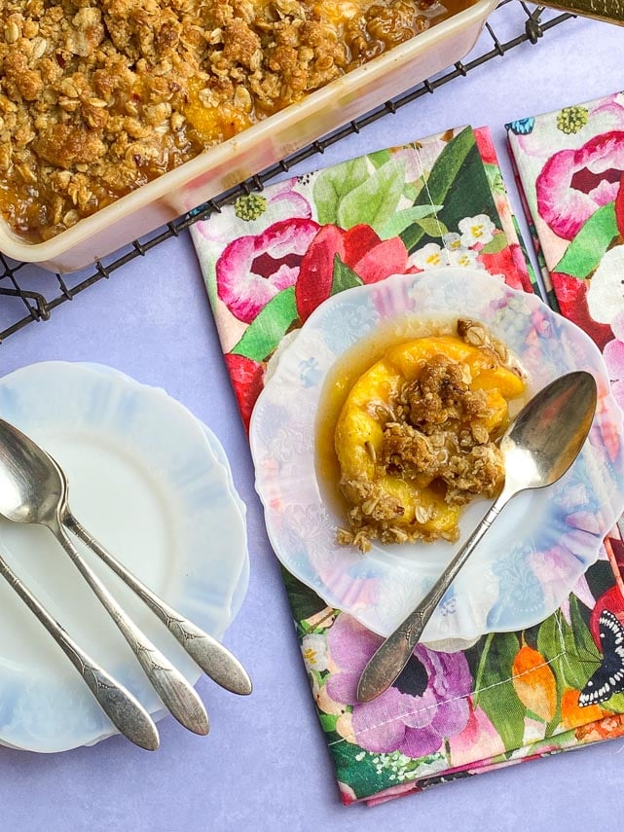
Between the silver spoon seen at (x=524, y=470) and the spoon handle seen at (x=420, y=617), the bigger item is the silver spoon.
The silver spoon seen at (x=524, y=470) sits four hundred ninety-eight millimetres from the camera.
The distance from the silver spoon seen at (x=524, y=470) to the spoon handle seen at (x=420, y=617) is seventy millimetres.
